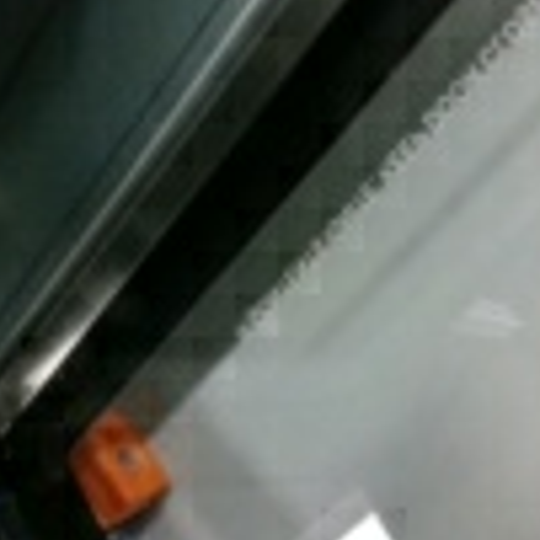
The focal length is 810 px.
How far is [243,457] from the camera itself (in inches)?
8.02

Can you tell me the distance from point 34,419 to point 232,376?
52mm

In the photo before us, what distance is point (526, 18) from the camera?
16.3 cm

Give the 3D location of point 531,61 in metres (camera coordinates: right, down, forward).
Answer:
(0.052, -0.041, 0.163)

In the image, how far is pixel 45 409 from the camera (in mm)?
205

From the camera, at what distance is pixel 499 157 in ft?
0.549

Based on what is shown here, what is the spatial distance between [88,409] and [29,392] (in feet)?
0.064

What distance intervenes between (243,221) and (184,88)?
0.102ft

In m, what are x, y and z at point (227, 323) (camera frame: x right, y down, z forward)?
(-0.011, 0.013, 0.202)

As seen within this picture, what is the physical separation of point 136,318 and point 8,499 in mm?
60

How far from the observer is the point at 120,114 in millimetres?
186

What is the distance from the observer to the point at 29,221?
20.3 cm

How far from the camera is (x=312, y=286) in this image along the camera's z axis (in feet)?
0.625

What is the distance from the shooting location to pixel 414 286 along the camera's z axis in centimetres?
17.8

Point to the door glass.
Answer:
(72,125)
